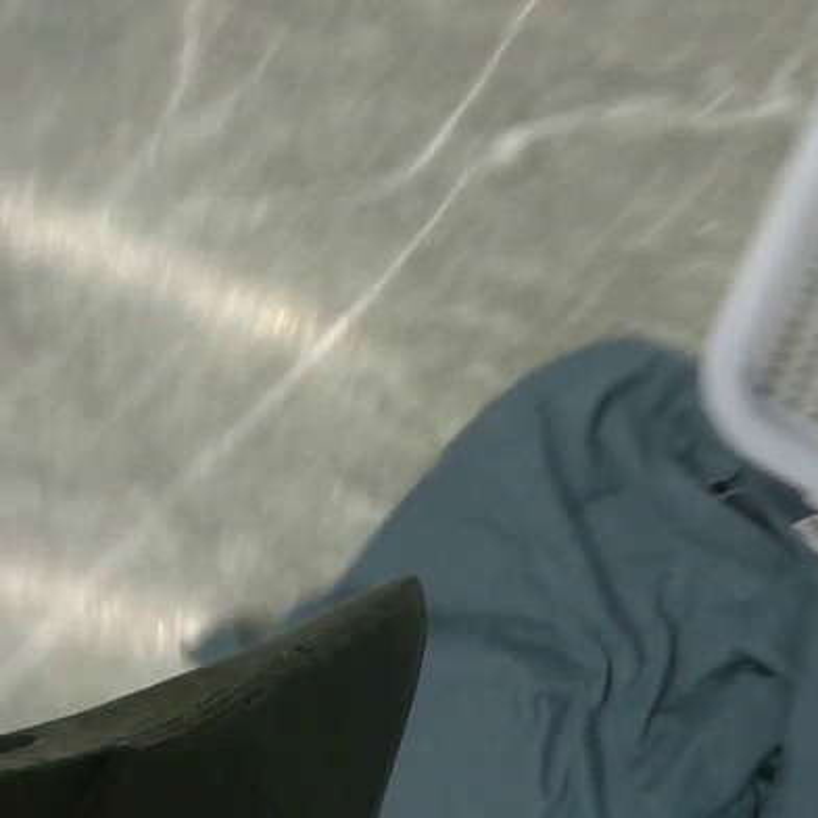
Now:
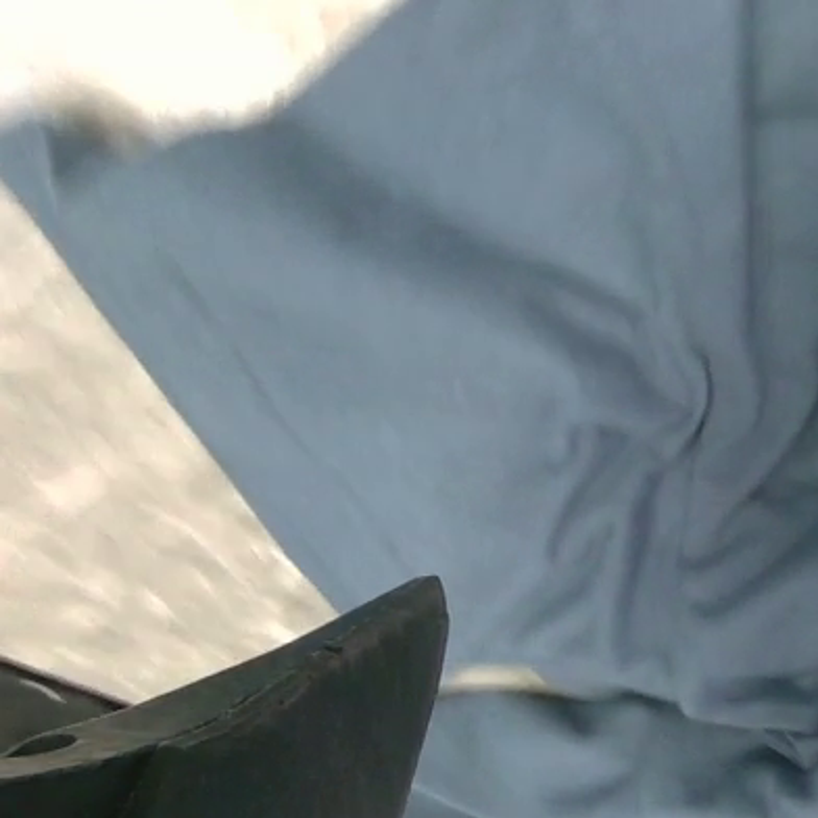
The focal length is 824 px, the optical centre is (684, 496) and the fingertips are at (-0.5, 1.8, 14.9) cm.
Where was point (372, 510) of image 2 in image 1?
[427, 806]
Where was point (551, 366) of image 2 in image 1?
[509, 666]
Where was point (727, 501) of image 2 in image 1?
[642, 716]
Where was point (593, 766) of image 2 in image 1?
out of view
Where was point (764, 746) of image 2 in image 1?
out of view
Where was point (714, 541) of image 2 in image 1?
[643, 743]
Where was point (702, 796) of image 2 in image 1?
out of view
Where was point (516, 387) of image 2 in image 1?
[493, 687]
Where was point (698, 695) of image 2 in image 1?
out of view
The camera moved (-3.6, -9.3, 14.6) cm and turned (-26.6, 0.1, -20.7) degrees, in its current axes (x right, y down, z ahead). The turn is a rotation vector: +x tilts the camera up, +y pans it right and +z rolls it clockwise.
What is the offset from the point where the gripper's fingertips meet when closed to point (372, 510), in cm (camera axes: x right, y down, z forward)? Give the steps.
Match in image 1: (427, 806)
Lens distortion: small
Without the rotation = (427, 806) rotated by (26.6, -0.1, 20.7) degrees = (413, 312)
Shift in y = 312 − 510 = -198 px
Pixels from centre = 312 − 496 = -184 px
Depth = (focal length × move down − pixels from centre × move ahead) ÷ shift = (824 × (-9.3) − (-184) × 14.6) ÷ (-198) = (-7663.2 − (-2686.4)) ÷ (-198) = -4976.8 ÷ (-198) = 25.1 cm
Right of the camera = (x − centre x) × depth ÷ focal length = (372 − 684) × 25.1 ÷ 824 = -9.5 cm
Down from the camera = (y − centre y) × depth ÷ focal length = (510 − 496) × 25.1 ÷ 824 = 0.4 cm
From the fingertips = (right, down, depth) − fingertips = (-9.5, 0.4, 25.1) − (-0.5, 1.8, 14.9) = (-9.0, -1.4, 10.2) cm
Is that point where the fingertips would close? no
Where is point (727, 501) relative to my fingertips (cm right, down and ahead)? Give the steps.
Match in image 1: (642, 716)
Lens distortion: small
Without the rotation = (642, 716) rotated by (26.6, -0.1, 20.7) degrees = (636, 305)
Shift in y = 305 − 501 = -196 px
Pixels from centre = 305 − 496 = -191 px
Depth = (focal length × move down − pixels from centre × move ahead) ÷ shift = (824 × (-9.3) − (-191) × 14.6) ÷ (-196) = (-7663.2 − (-2788.6)) ÷ (-196) = -4874.6 ÷ (-196) = 24.9 cm
Right of the camera = (x − centre x) × depth ÷ focal length = (727 − 684) × 24.9 ÷ 824 = 1.3 cm
Down from the camera = (y − centre y) × depth ÷ focal length = (501 − 496) × 24.9 ÷ 824 = 0.2 cm
From the fingertips = (right, down, depth) − fingertips = (1.3, 0.2, 24.9) − (-0.5, 1.8, 14.9) = (1.8, -1.6, 10.0) cm
Is that point where the fingertips would close? no
